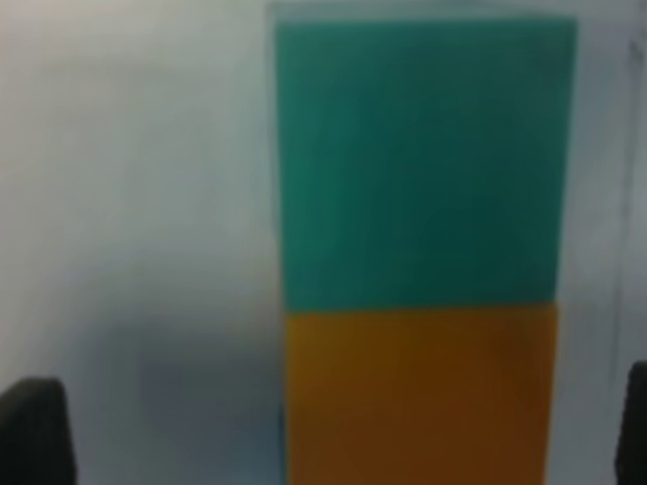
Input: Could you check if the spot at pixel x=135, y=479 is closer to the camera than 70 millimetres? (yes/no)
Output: No.
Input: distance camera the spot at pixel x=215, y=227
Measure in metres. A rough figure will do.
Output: Its depth is about 0.14 metres.
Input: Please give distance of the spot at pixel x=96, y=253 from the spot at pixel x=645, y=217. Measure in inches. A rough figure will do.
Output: About 4 inches apart.
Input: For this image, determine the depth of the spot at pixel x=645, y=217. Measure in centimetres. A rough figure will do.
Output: Maybe 15 centimetres.
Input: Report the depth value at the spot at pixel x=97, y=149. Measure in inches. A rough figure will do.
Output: The spot at pixel x=97, y=149 sits about 5 inches away.
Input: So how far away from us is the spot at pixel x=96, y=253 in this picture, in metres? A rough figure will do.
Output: Depth: 0.14 metres.
